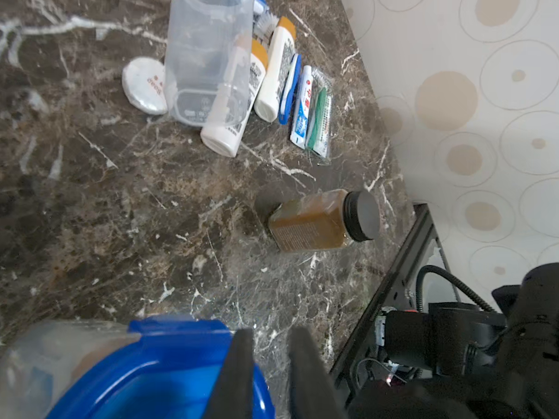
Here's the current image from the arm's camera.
How far is the blue lid at (146,388) displaced sideways from the gripper fingers in metres? -> left by 0.035
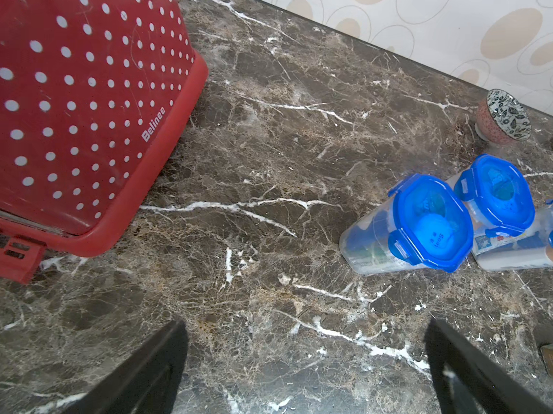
How far is the toiletry kits at (369,243) displaced sideways from the gripper fingers in metres? -> right by 0.072
